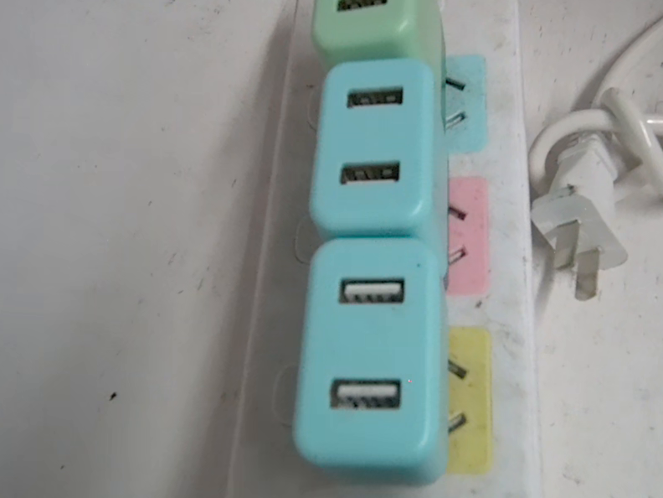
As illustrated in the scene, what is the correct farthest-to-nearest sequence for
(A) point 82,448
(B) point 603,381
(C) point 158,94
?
(C) point 158,94 > (A) point 82,448 > (B) point 603,381

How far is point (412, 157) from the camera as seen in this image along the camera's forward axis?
115 mm

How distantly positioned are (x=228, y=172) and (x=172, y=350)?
0.209 feet

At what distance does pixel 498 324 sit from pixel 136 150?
15.9cm

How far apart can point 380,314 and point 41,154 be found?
193mm

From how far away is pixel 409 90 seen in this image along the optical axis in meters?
0.122

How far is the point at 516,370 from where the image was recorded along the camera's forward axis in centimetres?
13.7

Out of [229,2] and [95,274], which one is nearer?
[95,274]

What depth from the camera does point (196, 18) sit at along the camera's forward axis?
25.5cm

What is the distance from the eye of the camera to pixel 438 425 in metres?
0.096

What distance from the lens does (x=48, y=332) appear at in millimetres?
213

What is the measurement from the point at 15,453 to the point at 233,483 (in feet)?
0.306

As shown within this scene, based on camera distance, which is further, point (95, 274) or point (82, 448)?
point (95, 274)

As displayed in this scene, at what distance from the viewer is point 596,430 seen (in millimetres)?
153

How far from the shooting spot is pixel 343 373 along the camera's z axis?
101 millimetres

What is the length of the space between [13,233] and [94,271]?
40mm

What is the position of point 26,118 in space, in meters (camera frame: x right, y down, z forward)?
(-0.123, -0.050, 0.256)

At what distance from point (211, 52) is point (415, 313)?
0.587 ft

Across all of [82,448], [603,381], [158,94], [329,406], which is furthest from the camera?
[158,94]

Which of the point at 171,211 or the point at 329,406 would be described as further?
the point at 171,211

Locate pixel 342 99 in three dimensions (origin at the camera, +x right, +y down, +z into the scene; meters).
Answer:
(0.003, -0.031, 0.125)

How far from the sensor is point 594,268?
0.160 metres

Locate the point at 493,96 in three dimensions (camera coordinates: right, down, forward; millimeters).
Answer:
(51, -44, 168)
